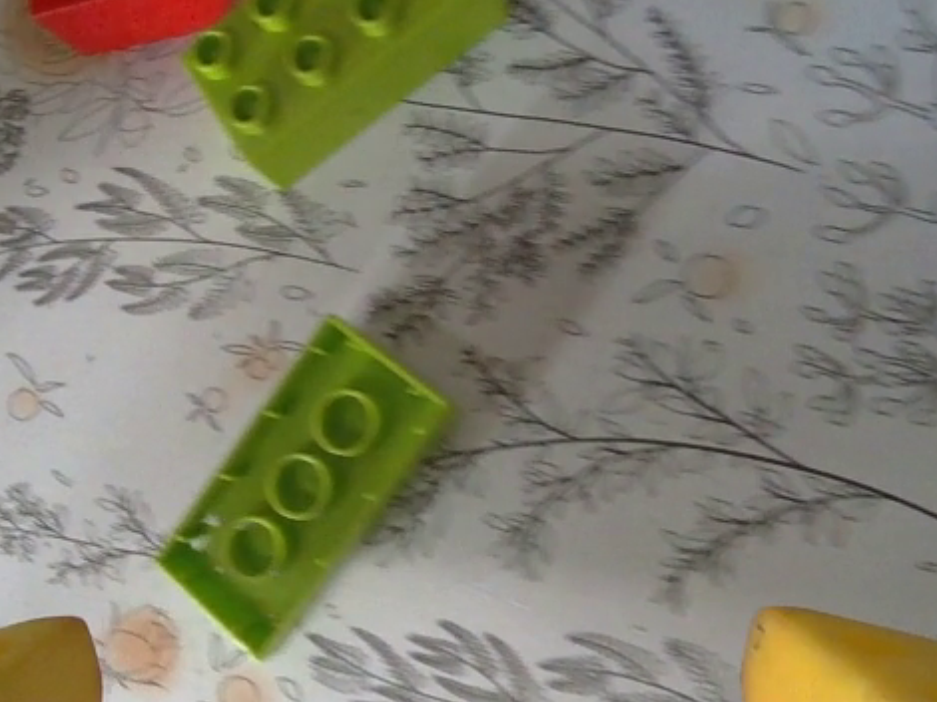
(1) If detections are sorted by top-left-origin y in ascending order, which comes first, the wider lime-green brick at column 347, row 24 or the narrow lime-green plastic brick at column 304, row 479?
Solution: the wider lime-green brick
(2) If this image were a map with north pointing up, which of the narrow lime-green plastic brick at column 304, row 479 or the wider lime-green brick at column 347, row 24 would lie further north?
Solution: the wider lime-green brick
